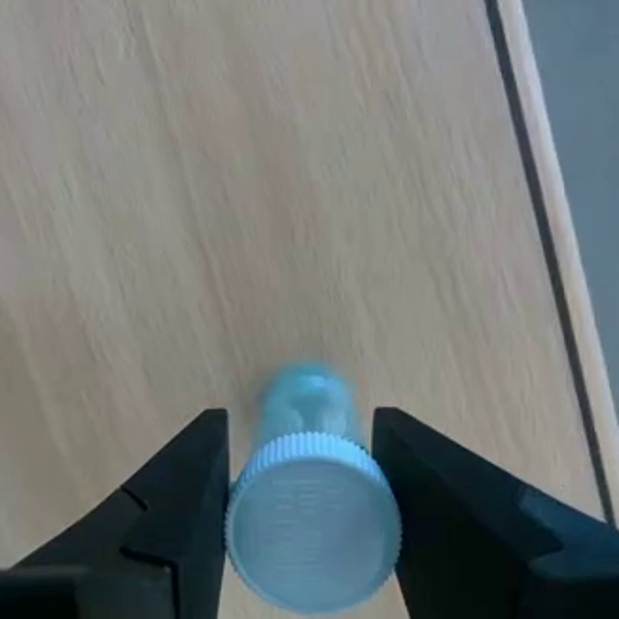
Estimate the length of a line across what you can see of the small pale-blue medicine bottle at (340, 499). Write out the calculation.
Actual size ≈ 2.3 cm
Edges: (244, 469), (399, 518)
Size in pixels = √((399 - 244)² + (518 - 469)²) = 163 px
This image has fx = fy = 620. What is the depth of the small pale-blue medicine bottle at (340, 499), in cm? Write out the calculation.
Depth = focal length · actual size / size in pixels = 620 · 2.3 / 163 = 8.7 cm
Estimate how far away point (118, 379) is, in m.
0.143
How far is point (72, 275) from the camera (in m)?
0.139
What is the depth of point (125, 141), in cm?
13.8
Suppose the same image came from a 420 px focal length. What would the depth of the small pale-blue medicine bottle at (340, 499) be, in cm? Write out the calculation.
Depth = focal length · actual size / size in pixels = 420 · 2.3 / 163 = 5.9 cm
